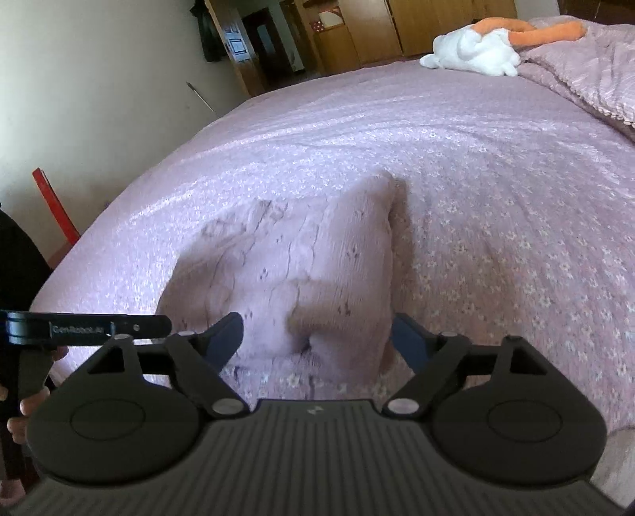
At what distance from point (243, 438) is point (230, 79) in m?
3.45

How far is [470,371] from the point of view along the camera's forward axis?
7.6 centimetres

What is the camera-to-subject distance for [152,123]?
193.6 cm

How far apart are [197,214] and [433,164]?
40.9cm

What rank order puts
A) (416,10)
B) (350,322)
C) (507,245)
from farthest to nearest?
(416,10)
(507,245)
(350,322)

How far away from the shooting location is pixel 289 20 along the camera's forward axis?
9.380ft

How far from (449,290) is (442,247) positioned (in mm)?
55

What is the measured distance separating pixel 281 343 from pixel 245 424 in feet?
0.50

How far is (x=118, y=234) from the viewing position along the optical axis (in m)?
0.60

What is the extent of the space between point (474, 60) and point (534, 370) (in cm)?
106.4

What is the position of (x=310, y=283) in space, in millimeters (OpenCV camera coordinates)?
(-3, 24, 205)

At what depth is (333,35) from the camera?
2317 millimetres

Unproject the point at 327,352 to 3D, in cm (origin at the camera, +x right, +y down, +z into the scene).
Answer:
(0.8, 6.8, 18.5)

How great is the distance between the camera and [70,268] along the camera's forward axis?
582 millimetres

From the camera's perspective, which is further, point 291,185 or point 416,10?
point 416,10

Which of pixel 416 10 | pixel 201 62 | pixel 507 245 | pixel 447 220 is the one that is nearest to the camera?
pixel 507 245

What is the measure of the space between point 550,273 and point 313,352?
0.22 m

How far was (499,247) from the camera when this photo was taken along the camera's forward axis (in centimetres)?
25.0

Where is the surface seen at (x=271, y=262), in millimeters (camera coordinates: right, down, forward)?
(-39, 12, 257)

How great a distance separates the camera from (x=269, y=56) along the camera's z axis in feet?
10.50

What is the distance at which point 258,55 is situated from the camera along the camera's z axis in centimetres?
314.5

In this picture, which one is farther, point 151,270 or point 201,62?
point 201,62

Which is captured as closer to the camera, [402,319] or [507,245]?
[402,319]
